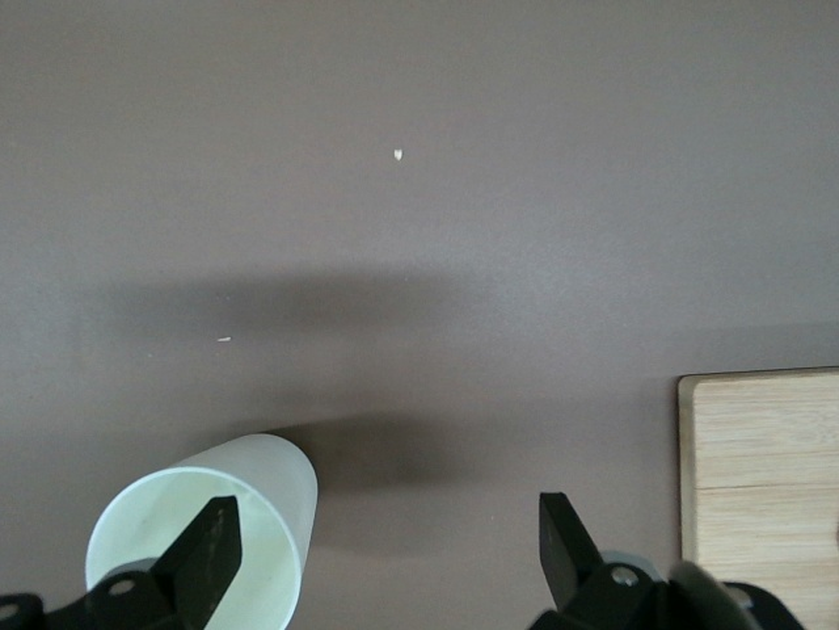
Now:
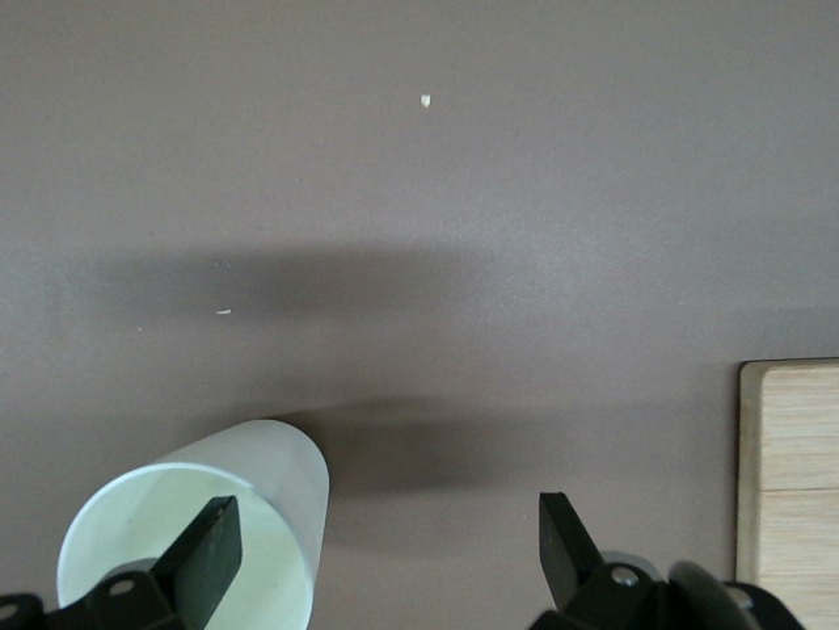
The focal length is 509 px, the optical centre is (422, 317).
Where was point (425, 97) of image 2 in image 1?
[397, 152]
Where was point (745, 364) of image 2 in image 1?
[681, 378]
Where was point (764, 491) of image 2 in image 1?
[700, 489]
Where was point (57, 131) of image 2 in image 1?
[79, 184]
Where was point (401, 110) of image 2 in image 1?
[378, 163]
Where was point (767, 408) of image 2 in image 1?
[699, 416]
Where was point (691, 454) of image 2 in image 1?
[638, 458]
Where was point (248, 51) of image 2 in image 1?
[245, 114]
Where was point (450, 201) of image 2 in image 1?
[421, 240]
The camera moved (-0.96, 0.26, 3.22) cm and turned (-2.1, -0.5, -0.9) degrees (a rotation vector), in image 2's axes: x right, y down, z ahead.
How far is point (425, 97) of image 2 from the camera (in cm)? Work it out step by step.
In image 1: (397, 152)
Lens distortion: small
With the camera's turn undone = (397, 152) rotated by (2.1, 0.5, 0.9) degrees = (404, 131)
Disparity in y = 131 − 97 = 34 px
Pixels from centre = 131 − 317 = -186 px
Depth = (focal length × move down − pixels from centre × move ahead) ÷ disparity = (509 × 0.26 − (-186) × 3.22) ÷ 34 = (132.34 − (-598.92)) ÷ 34 = 731.26 ÷ 34 = 21.5 cm
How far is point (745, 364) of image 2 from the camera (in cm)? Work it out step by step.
In image 1: (681, 378)
Lens distortion: small
With the camera's turn undone = (681, 378) rotated by (2.1, 0.5, 0.9) degrees = (685, 363)
Disparity in x = 685 − 745 = -60 px
Pixels from centre = 685 − 422 = 263 px
Depth = (focal length × move right − pixels from centre × move ahead) ÷ disparity = (509 × (-0.96) − 263 × 3.22) ÷ (-60) = (-488.64 − 846.86) ÷ (-60) = -1335.5 ÷ (-60) = 22.3 cm
